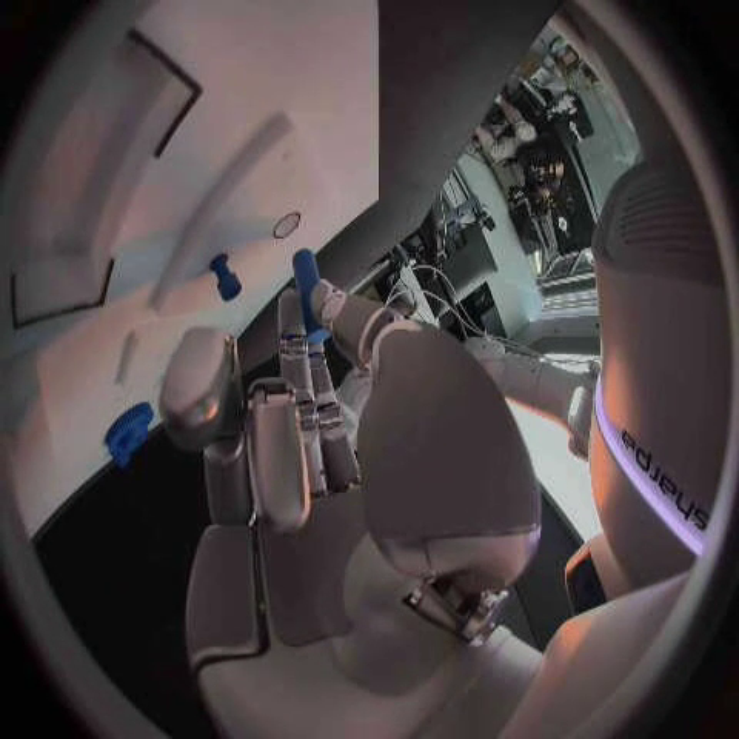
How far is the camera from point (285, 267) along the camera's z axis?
19.0 centimetres

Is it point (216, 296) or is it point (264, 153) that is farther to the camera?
point (216, 296)

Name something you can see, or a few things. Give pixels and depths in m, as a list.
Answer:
- small blue peg [225, 277]: 0.098 m

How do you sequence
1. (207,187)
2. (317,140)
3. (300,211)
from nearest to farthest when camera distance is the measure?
(207,187), (317,140), (300,211)

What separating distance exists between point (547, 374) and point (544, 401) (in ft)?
0.140

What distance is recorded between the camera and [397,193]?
0.746ft

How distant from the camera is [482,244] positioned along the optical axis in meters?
1.277

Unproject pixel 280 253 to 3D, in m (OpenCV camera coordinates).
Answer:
(-0.069, -0.078, 0.158)

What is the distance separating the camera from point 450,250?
1381 millimetres

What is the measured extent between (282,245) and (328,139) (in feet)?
0.260

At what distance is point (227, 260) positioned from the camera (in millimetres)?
104

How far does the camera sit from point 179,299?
0.311 ft

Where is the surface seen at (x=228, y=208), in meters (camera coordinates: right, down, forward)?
(-0.063, -0.061, 0.075)

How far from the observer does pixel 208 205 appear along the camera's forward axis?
0.213ft

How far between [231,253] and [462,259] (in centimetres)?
160.0

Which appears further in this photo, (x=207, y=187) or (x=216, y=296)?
(x=216, y=296)

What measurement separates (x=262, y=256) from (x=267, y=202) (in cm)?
4.9

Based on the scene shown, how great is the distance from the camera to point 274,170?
0.079 m
